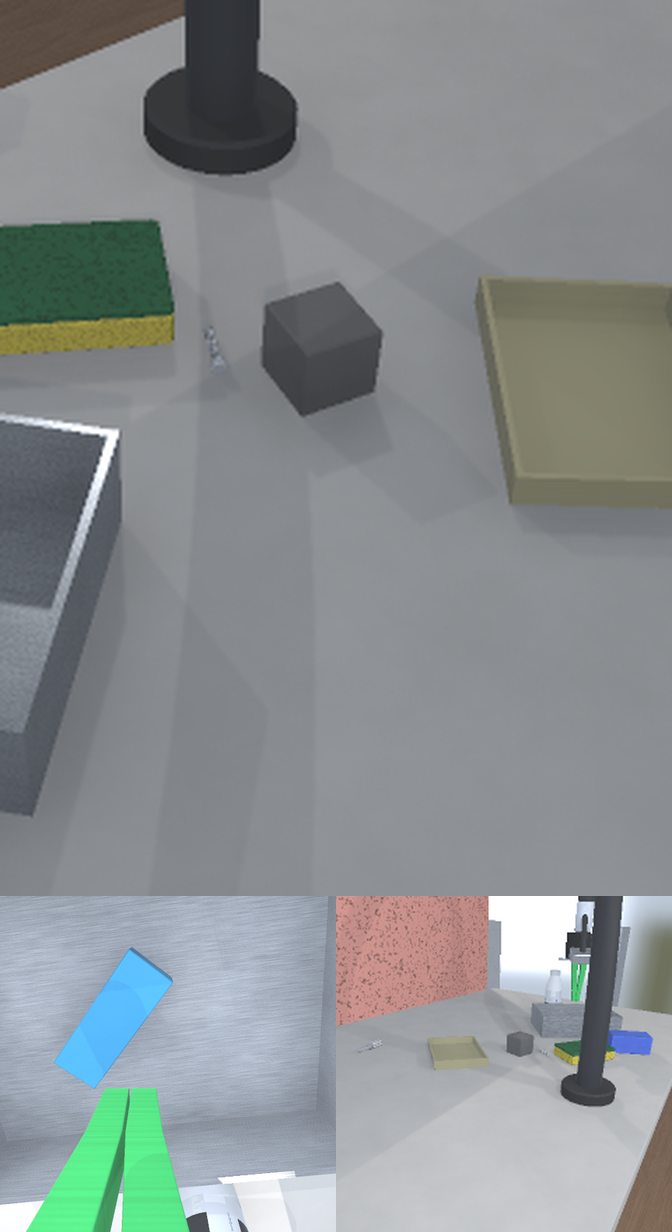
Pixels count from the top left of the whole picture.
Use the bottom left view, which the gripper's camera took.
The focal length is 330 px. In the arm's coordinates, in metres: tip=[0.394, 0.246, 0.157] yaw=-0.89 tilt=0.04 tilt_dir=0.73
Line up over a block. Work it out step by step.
Block: at (114, 1018)
Where the gripper would land: (140, 1044)
Offset right in the image ≈ -0.012 m
Offset up in the image ≈ 0.020 m
Image right, in the arm's axes = (cos(yaw), sin(yaw)) = (cos(-0.89), sin(-0.89)) = (0.629, -0.777)
Image up, in the arm's axes = (-sin(yaw), cos(yaw)) = (0.777, 0.629)
Move = offset right × image right + offset up × image up = -0.012 × (0.629, -0.777) + 0.020 × (0.777, 0.629) = (0.008, 0.022) m
Goal = tip + move = (0.394, 0.246) + (0.008, 0.022) = (0.402, 0.268) m
Distance to move = √(0.008² + 0.022²) = 0.023 m
Lined up before moving (within 0.02 m)? 0.023 ≥ 0.02, so no
